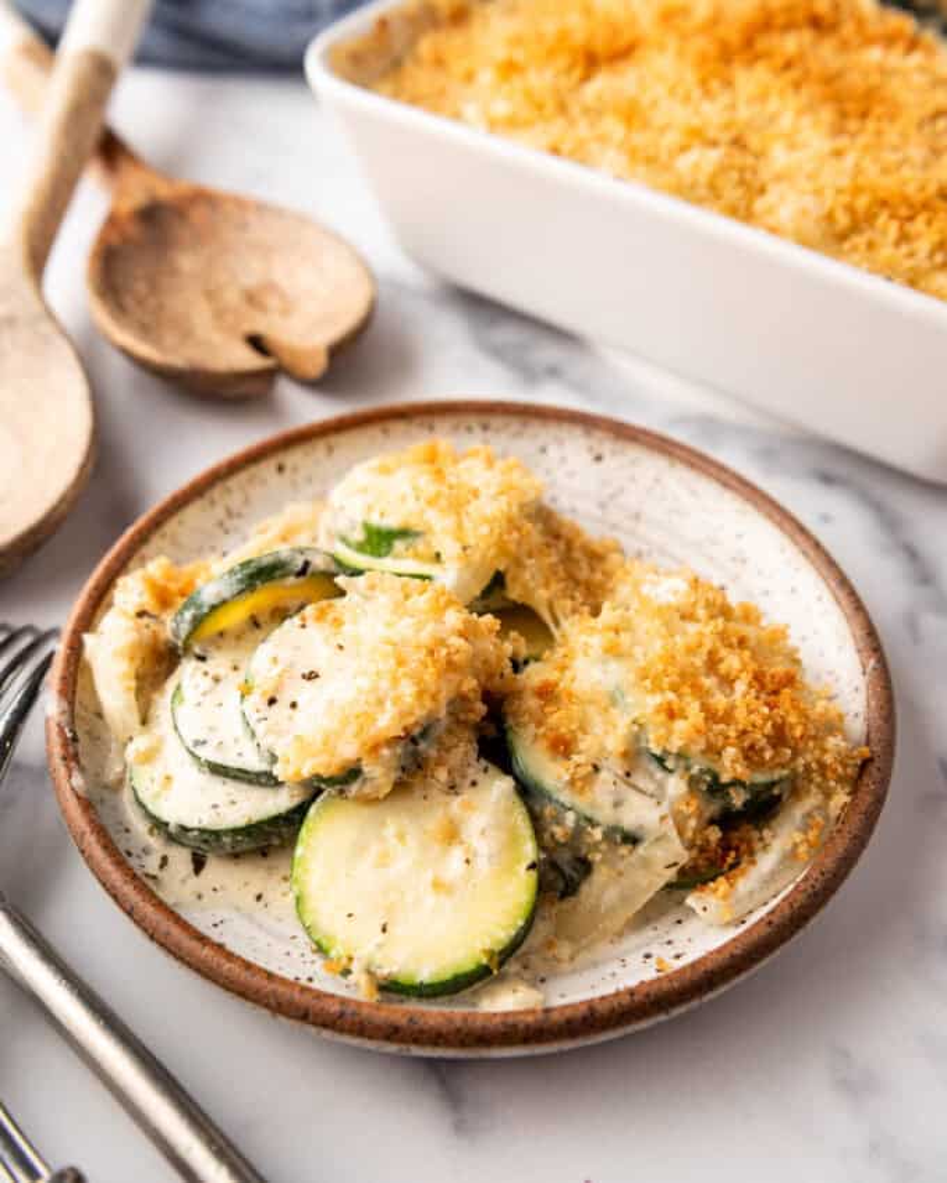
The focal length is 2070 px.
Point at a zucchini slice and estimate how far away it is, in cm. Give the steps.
Position in the image: (421, 881)
Opposite edges: (295, 901), (538, 859)
Size in pixels = √((538 - 295)² + (901 - 859)²) = 247 px
True size ≈ 4.9 cm
Distance = focal length · true size / size in pixels = 2070 · 4.9 / 247 = 41.1 cm
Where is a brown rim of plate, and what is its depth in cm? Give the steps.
Position in the image: (450, 1020)
Opposite edges: (53, 777), (882, 805)
Size in pixels = √((882 - 53)² + (805 - 777)²) = 829 px
True size ≈ 16.2 cm
Distance = focal length · true size / size in pixels = 2070 · 16.2 / 829 = 40.5 cm
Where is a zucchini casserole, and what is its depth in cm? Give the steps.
Position in the image: (464, 724)
Opposite edges: (91, 657), (848, 791)
Size in pixels = √((848 - 91)² + (791 - 657)²) = 769 px
True size ≈ 15.9 cm
Distance = focal length · true size / size in pixels = 2070 · 15.9 / 769 = 42.8 cm
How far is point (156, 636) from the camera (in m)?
0.458
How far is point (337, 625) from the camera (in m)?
0.435
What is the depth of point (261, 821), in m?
0.422
